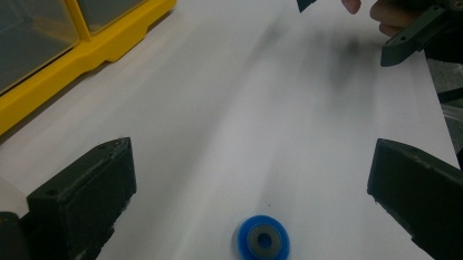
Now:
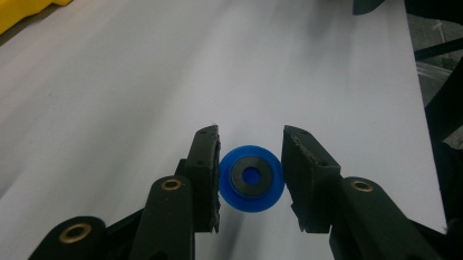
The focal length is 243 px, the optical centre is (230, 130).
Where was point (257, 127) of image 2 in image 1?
[286, 176]
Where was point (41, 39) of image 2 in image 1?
[94, 91]
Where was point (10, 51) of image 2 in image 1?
[68, 102]
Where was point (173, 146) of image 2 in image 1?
[207, 193]
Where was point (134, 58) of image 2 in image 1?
[172, 108]
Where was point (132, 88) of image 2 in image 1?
[170, 136]
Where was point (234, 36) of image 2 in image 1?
[262, 88]
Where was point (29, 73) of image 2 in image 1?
[82, 120]
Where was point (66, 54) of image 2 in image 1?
[114, 104]
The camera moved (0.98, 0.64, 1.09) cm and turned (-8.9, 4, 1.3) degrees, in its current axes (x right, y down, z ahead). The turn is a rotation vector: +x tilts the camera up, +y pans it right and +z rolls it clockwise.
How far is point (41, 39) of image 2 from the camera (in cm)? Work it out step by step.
Same point in image 1: (94, 91)
Lens distortion: small
Without the rotation = (94, 91) rotated by (8.9, -4, -1.3) degrees = (64, 52)
Shift in x = 64 − 41 = 23 px
Pixels from centre = 64 − 230 = -166 px
Depth = (focal length × move right − pixels from centre × move ahead) ÷ shift = (243 × 0.98 − (-166) × 1.09) ÷ 23 = (238.14 − (-180.94)) ÷ 23 = 419.08 ÷ 23 = 18.2 cm
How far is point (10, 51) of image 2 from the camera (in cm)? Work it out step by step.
Same point in image 1: (68, 102)
Lens distortion: small
Without the rotation = (68, 102) rotated by (8.9, -4, -1.3) degrees = (36, 64)
Shift in x = 36 − 10 = 26 px
Pixels from centre = 36 − 230 = -194 px
Depth = (focal length × move right − pixels from centre × move ahead) ÷ shift = (243 × 0.98 − (-194) × 1.09) ÷ 26 = (238.14 − (-211.46)) ÷ 26 = 449.6 ÷ 26 = 17.3 cm
